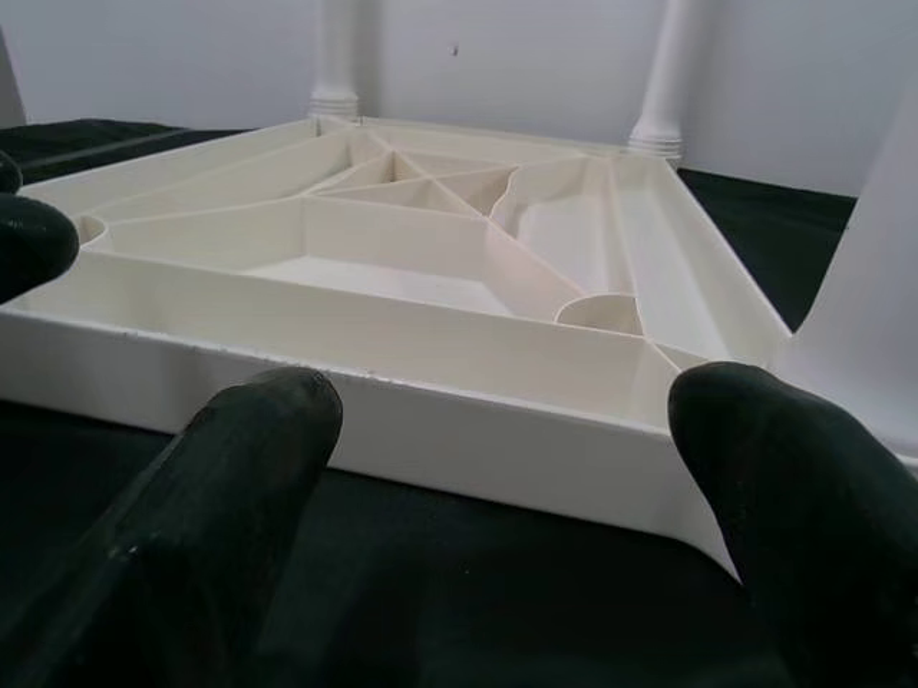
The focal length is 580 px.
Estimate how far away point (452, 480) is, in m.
0.166
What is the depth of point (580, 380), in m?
0.181
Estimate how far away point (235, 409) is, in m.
0.074
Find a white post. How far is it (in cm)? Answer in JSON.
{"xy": [333, 89], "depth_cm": 57.8}
